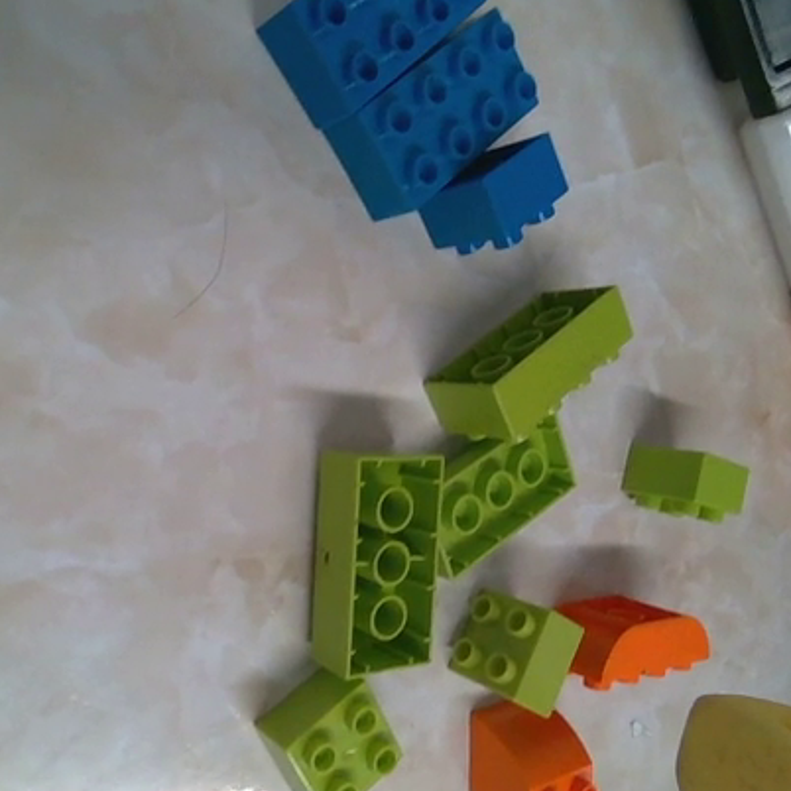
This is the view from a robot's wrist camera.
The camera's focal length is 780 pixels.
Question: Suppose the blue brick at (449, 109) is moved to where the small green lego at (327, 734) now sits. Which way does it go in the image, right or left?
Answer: left

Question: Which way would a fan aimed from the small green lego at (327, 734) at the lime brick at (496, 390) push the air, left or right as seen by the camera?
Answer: right

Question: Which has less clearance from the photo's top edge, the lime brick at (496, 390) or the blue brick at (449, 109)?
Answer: the blue brick

